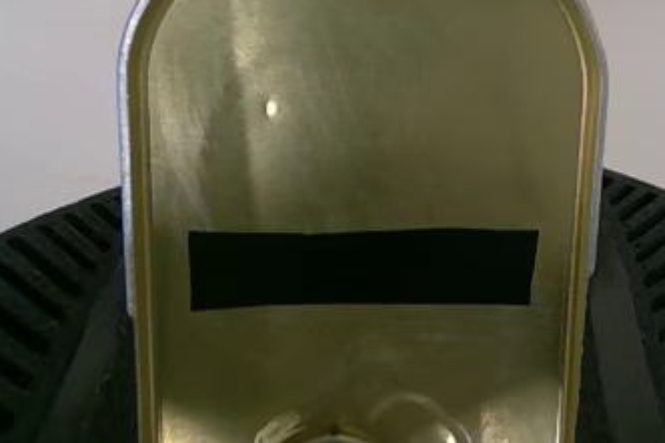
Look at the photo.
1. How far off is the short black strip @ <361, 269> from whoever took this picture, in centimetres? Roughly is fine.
9 centimetres
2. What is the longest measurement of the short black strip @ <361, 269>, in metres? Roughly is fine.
0.04 metres
